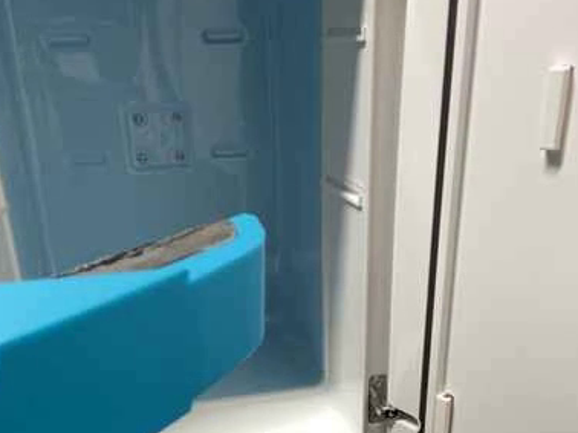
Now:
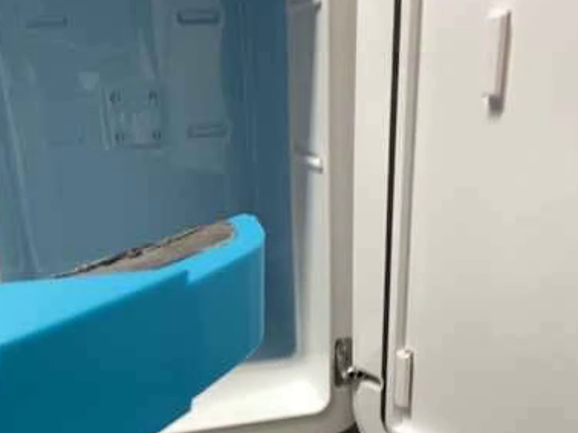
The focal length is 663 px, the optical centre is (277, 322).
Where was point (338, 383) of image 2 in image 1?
[372, 419]
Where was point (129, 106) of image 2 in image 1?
[152, 127]
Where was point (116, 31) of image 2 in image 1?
[141, 51]
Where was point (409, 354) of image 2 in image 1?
[449, 397]
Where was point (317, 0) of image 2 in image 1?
[361, 38]
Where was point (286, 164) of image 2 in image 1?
[317, 194]
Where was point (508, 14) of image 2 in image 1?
[571, 69]
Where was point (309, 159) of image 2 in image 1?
[346, 195]
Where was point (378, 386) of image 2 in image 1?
[415, 426]
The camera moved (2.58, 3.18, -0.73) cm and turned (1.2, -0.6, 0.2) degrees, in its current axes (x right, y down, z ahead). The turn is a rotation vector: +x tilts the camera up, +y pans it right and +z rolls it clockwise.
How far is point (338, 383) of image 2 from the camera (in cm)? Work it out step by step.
In image 1: (372, 419)
Lens distortion: small
Without the rotation = (372, 419) rotated by (-1.2, 0.6, -0.2) degrees = (380, 433)
Disparity in y = 433 - 383 = 50 px
Pixels from centre = 433 - 322 = 111 px
Depth = (focal length · move down - pixels from centre · move ahead) / disparity = (663 · 3.18 - 111 · (-0.73)) / 50 = (2108.34 - (-81.03)) / 50 = 2189.37 / 50 = 43.8 cm
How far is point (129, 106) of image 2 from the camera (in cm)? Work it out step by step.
In image 1: (152, 127)
Lens distortion: small
Without the rotation = (152, 127) rotated by (-1.2, 0.6, -0.2) degrees = (159, 143)
Disparity in y = 143 - 106 = 37 px
Pixels from centre = 143 - 322 = -179 px
Depth = (focal length · move down - pixels from centre · move ahead) / disparity = (663 · 3.18 - (-179) · (-0.73)) / 37 = (2108.34 - 130.67) / 37 = 1977.67 / 37 = 53.5 cm
